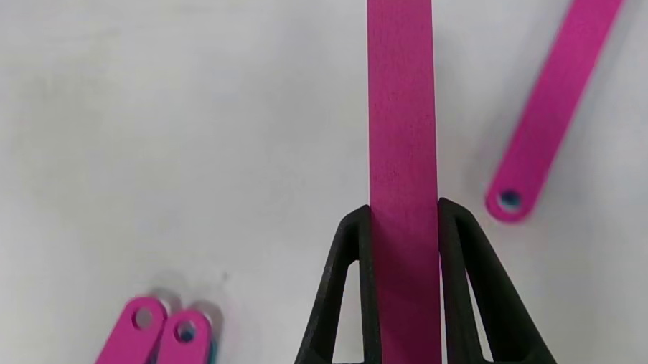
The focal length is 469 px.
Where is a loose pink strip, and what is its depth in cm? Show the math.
Pixel: (554, 97)
Endpoints: (534, 83), (577, 103)
Size in pixels = sqrt((577 - 534)**2 + (103 - 83)**2) = 47 px
Real size ~ 1.8 cm
Distance from the camera = focal length * real size / size in pixels = 469 * 1.8 / 47 = 18.0 cm
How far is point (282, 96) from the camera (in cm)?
21.3
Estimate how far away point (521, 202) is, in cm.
18.0
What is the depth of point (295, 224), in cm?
20.3
